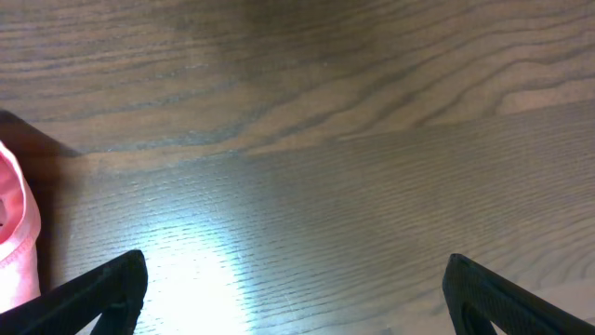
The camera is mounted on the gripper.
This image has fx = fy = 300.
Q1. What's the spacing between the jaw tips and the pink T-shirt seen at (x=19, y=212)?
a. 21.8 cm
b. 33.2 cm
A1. a. 21.8 cm

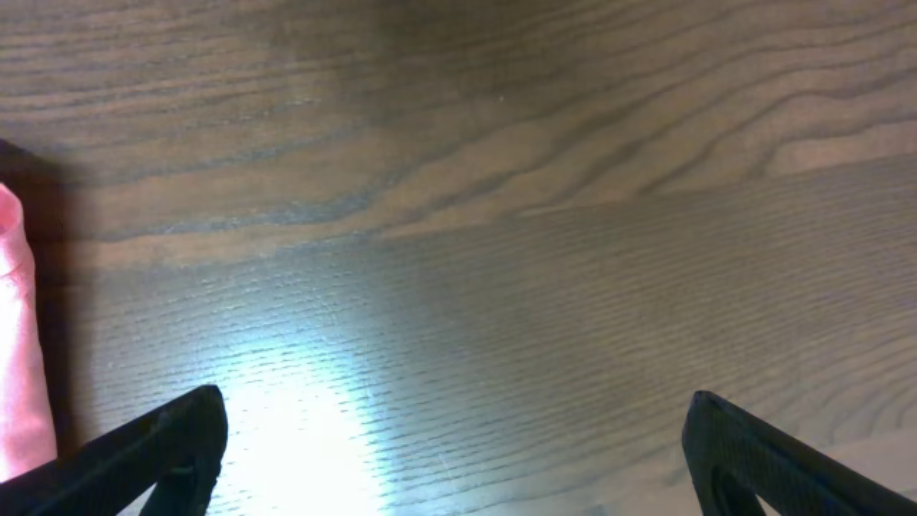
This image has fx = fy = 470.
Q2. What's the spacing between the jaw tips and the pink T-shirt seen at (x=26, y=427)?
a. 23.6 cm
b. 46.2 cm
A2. a. 23.6 cm

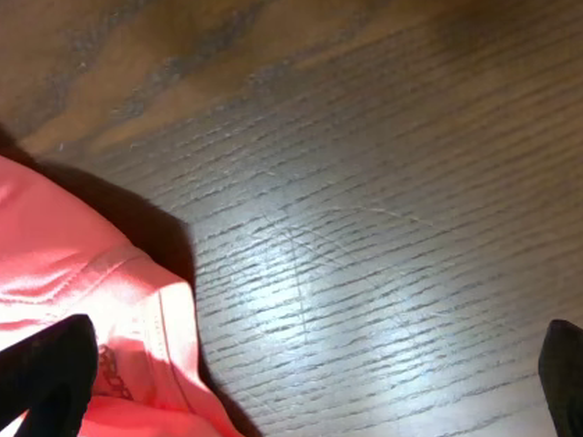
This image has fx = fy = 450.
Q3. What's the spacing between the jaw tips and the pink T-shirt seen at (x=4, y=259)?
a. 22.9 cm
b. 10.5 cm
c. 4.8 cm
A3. b. 10.5 cm

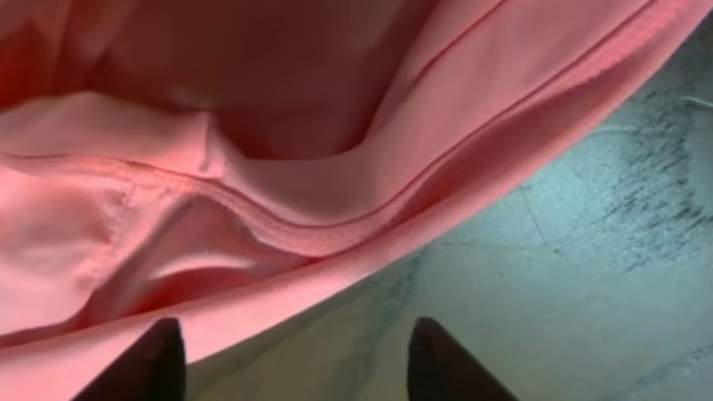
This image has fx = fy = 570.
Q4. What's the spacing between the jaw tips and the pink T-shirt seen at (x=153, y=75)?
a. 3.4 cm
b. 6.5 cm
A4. b. 6.5 cm

